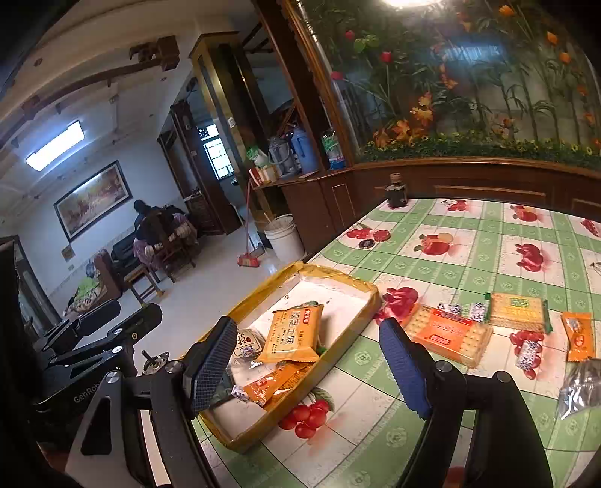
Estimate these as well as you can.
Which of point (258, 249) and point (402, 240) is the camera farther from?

Point (258, 249).

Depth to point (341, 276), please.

37.0 cm.

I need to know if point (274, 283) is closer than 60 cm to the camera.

Yes.

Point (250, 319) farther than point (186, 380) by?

32.0 cm.

